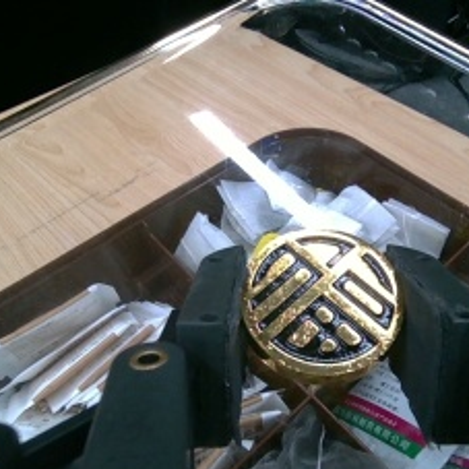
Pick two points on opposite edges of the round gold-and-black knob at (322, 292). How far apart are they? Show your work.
Actual size ~ 3.1 cm
Edge pixels: (322, 230), (322, 381)
Size in pixels = 381 - 230 = 151 px
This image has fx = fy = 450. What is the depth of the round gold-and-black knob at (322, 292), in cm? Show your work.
Depth = focal length * actual size / size in pixels = 450 * 3.1 / 151 = 9.2 cm
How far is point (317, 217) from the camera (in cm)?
24.7
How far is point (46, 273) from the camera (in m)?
0.211
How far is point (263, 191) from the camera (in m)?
0.265
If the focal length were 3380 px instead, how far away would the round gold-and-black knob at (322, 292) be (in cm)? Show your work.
Depth = focal length * actual size / size in pixels = 3380 * 3.1 / 151 = 69.4 cm
